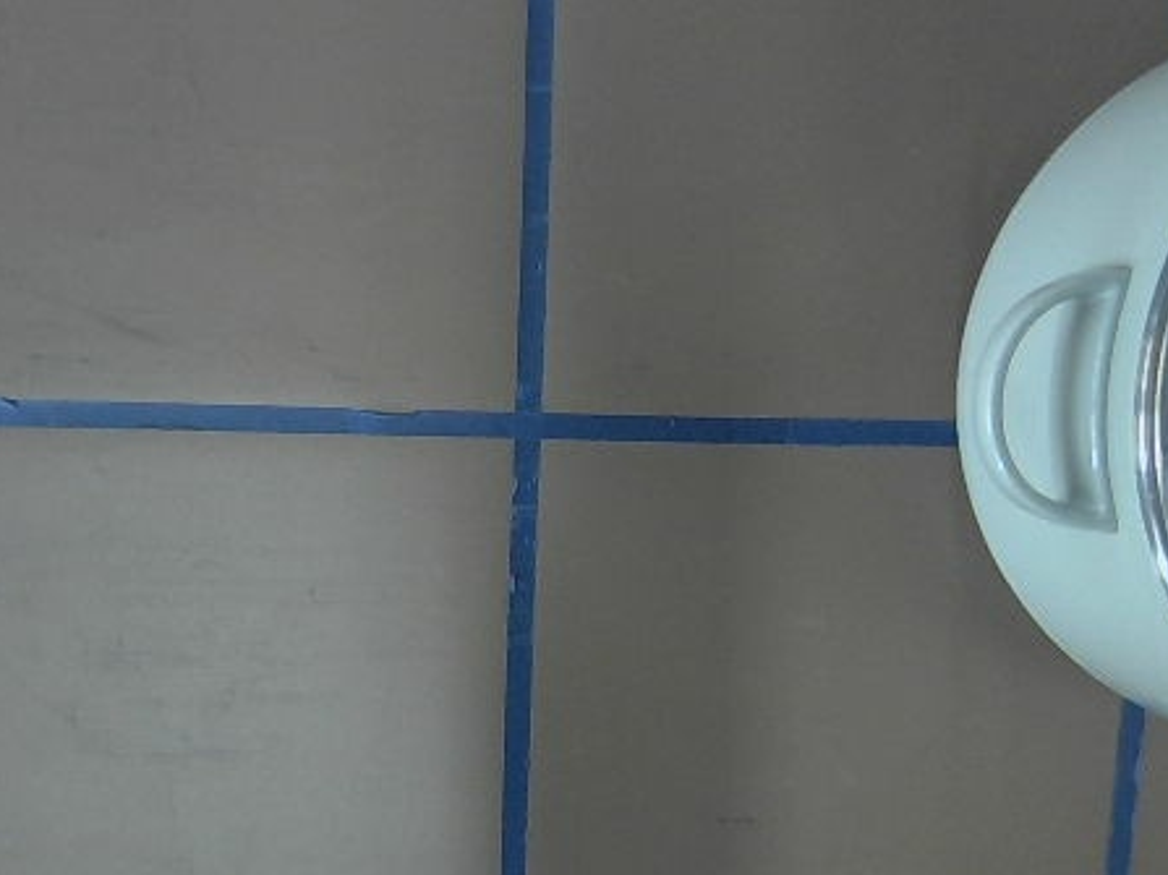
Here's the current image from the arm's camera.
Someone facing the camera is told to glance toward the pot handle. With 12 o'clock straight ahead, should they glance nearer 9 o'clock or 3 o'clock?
9 o'clock
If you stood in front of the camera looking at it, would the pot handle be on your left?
yes
